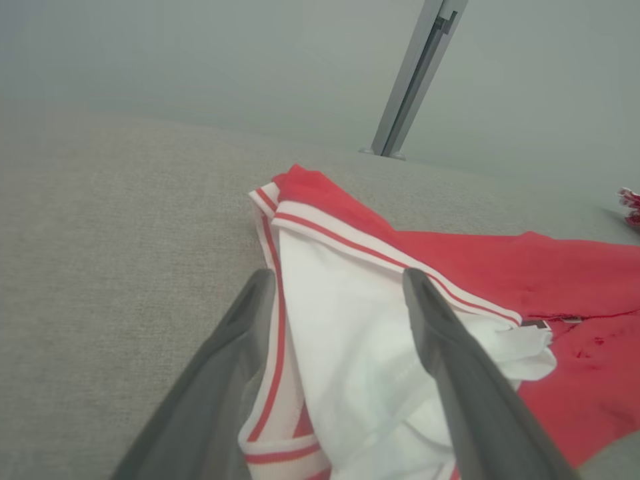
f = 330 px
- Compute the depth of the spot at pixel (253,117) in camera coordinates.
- Roughly 0.588 metres.
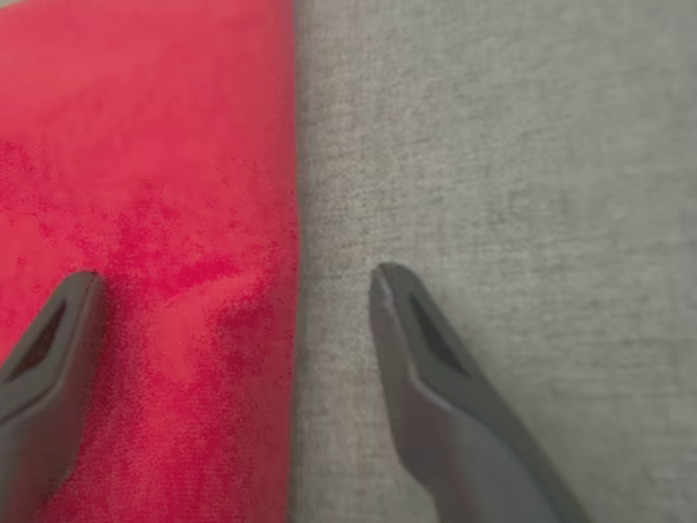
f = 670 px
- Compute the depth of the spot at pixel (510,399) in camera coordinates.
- Roughly 0.090 metres.
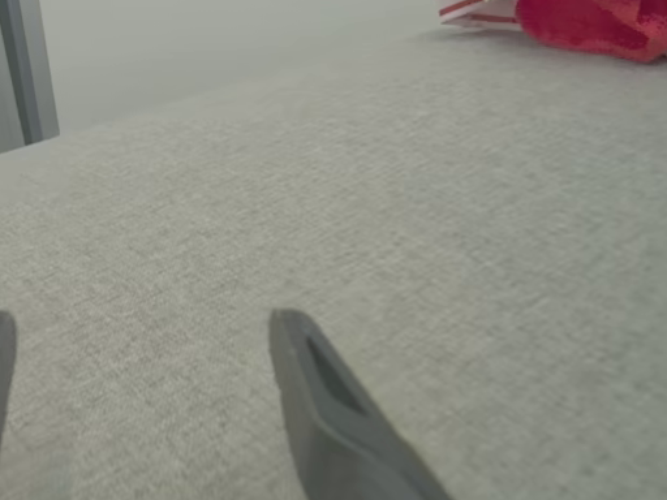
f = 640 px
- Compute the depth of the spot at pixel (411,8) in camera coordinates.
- Roughly 0.826 metres.
